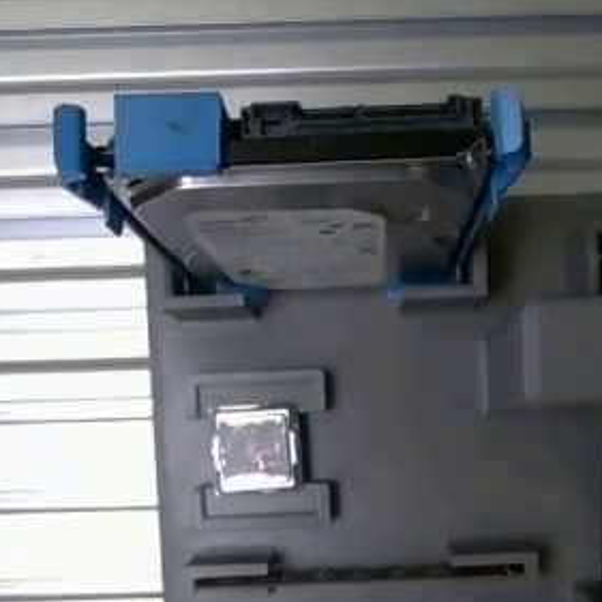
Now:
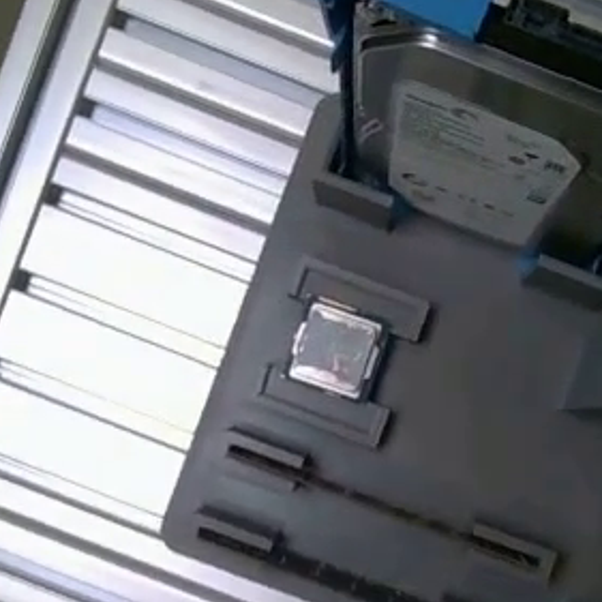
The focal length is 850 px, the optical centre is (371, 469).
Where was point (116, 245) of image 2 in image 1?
[19, 435]
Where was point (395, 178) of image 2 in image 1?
[236, 277]
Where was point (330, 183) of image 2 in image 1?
[180, 306]
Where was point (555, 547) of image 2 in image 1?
[534, 545]
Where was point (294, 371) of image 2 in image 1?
[226, 485]
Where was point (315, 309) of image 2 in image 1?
[221, 420]
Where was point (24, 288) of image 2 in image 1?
out of view
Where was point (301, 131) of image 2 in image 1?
[140, 261]
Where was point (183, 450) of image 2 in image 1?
[158, 594]
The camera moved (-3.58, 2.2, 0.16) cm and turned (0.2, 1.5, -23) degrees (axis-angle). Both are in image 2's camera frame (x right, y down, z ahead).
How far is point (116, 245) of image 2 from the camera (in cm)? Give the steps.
Same point in image 1: (19, 435)
Lens distortion: small
Without the rotation = (19, 435) rotated by (-0.2, -1.5, 23) degrees = (35, 297)
Disparity in x = 35 - 116 = -81 px
Pixels from centre = 35 - 371 = -336 px
Depth = (focal length * move right - pixels from centre * move ahead) / disparity = (850 * (-3.58) - (-336) * 0.16) / (-81) = (-3043 - (-53.76)) / (-81) = -2989.24 / (-81) = 36.9 cm
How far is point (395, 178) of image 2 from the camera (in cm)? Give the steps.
Same point in image 1: (236, 277)
Lens distortion: small
Without the rotation = (236, 277) rotated by (-0.2, -1.5, 23) degrees = (299, 237)
Disparity in x = 299 - 395 = -96 px
Pixels from centre = 299 - 371 = -72 px
Depth = (focal length * move right - pixels from centre * move ahead) / disparity = (850 * (-3.58) - (-72) * 0.16) / (-96) = (-3043 - (-11.52)) / (-96) = -3031.48 / (-96) = 31.6 cm
